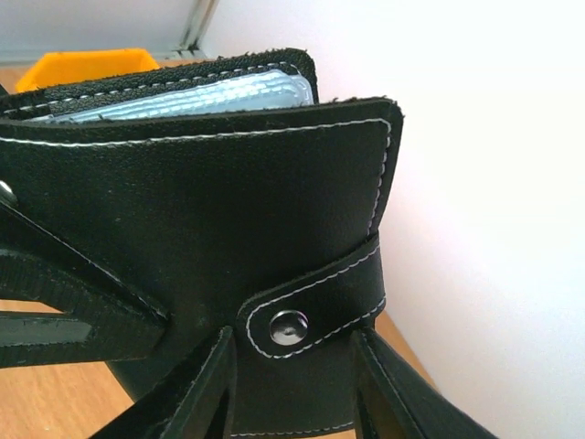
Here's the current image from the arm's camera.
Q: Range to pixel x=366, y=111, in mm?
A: 67mm
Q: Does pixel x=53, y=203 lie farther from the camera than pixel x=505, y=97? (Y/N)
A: N
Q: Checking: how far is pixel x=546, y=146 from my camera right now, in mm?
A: 422mm
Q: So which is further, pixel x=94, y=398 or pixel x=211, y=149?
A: pixel x=94, y=398
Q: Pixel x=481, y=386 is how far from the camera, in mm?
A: 587mm
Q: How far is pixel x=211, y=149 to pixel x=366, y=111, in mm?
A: 30mm
